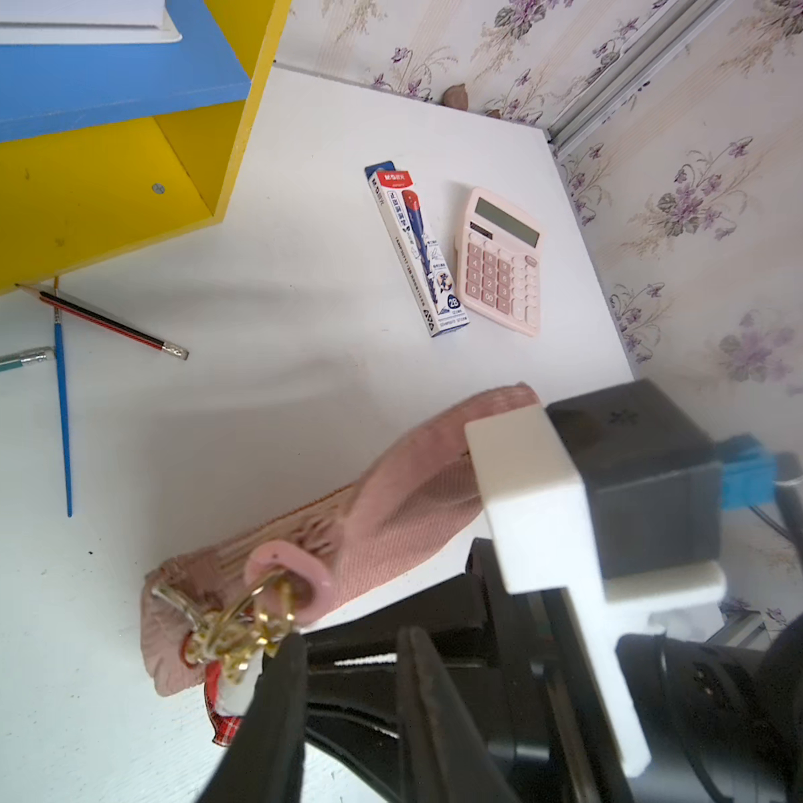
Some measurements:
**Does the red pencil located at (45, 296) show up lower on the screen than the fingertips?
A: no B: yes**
A

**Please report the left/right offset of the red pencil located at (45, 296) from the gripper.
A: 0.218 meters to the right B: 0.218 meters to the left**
B

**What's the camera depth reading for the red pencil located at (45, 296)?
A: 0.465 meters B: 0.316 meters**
B

